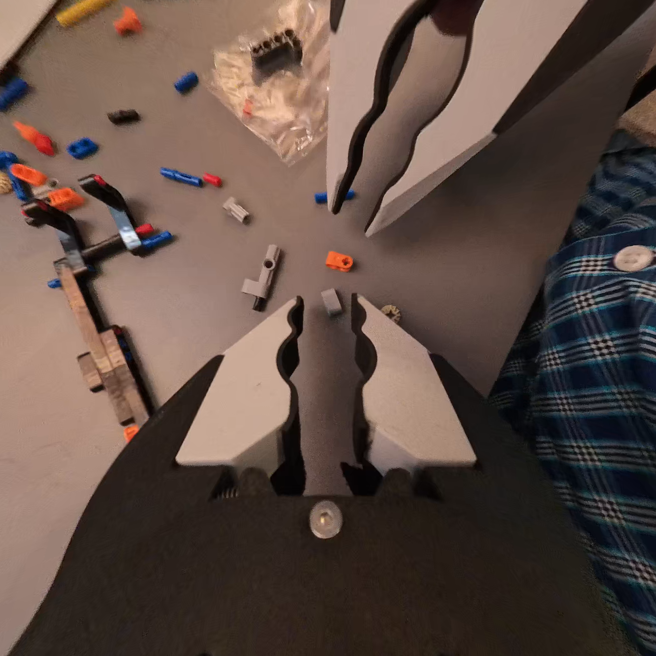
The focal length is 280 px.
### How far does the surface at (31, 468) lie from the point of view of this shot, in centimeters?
~15.3 cm

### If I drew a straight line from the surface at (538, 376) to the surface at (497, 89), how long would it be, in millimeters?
~124 mm

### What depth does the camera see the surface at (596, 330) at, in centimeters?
~11.3 cm

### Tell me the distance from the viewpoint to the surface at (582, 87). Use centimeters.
~18.4 cm

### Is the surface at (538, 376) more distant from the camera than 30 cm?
No

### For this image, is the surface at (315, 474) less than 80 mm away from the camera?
No

